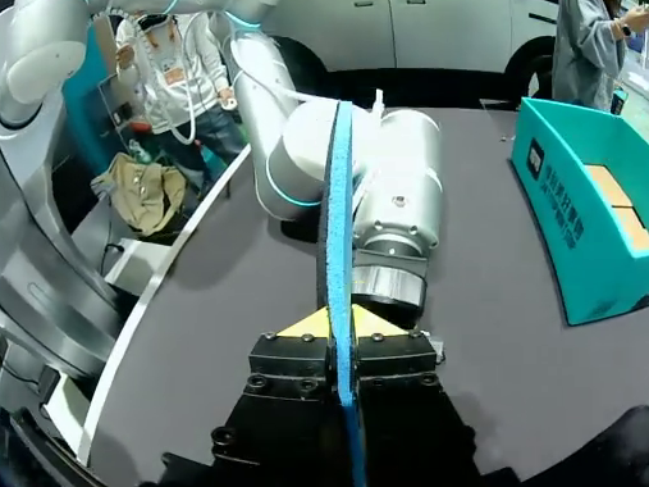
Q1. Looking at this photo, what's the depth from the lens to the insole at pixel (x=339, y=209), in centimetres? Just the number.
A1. 10.1

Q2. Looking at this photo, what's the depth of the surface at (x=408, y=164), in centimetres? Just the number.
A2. 27.6

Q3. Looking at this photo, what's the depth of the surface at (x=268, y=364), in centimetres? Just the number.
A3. 8.3

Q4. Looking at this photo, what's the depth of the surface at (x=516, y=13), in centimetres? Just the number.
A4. 116.5

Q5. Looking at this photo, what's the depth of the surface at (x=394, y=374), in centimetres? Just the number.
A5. 7.8

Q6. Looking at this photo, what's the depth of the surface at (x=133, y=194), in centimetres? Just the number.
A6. 145.3

